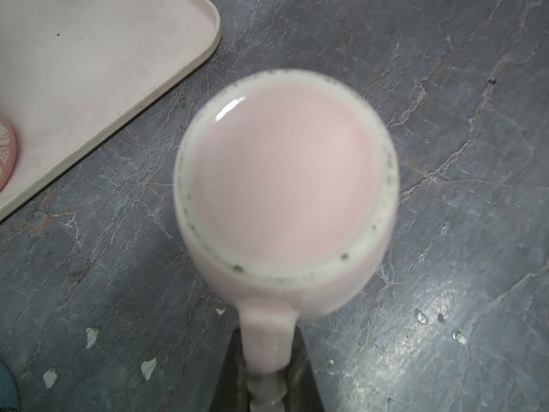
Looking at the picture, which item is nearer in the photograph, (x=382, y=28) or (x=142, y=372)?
(x=142, y=372)

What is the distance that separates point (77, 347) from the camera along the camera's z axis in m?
0.146

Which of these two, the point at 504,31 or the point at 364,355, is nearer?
the point at 364,355

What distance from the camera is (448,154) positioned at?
166mm

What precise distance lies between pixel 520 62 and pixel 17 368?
0.385 meters

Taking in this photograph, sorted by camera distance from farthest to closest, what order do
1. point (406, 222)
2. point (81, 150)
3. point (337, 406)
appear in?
point (81, 150) > point (406, 222) > point (337, 406)

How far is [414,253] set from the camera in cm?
15.0

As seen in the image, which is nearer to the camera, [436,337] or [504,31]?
[436,337]

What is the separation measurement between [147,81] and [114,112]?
0.035 m

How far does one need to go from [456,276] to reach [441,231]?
2.5 cm

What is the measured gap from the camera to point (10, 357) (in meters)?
0.147

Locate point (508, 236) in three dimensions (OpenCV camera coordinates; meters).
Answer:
(0.139, 0.017, 0.150)

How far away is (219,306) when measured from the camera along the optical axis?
0.486ft

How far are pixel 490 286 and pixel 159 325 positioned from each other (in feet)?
0.634

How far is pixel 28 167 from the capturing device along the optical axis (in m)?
0.177

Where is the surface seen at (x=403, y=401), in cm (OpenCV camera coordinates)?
(6.7, 9.5, 13.2)

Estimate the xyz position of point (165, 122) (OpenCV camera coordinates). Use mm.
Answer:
(-84, -60, 185)

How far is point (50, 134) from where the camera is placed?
18.4 cm

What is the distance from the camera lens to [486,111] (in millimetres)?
172

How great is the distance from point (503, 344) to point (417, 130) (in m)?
0.125

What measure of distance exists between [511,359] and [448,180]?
3.75 inches

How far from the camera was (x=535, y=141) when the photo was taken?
16.5cm

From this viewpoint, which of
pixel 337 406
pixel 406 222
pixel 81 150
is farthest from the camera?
pixel 81 150
